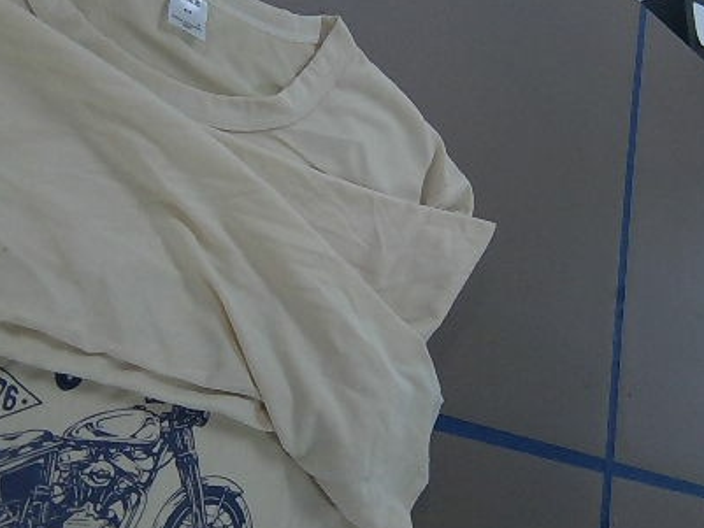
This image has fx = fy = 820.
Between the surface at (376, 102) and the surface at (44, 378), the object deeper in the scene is the surface at (376, 102).
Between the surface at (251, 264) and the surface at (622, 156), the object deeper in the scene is the surface at (622, 156).
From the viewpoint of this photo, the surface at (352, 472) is 0.415 m away.
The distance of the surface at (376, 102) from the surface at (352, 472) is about 0.212 m.
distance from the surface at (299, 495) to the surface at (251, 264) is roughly 0.119 m
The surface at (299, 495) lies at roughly 0.420 m from the camera.
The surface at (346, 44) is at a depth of 0.469 m.
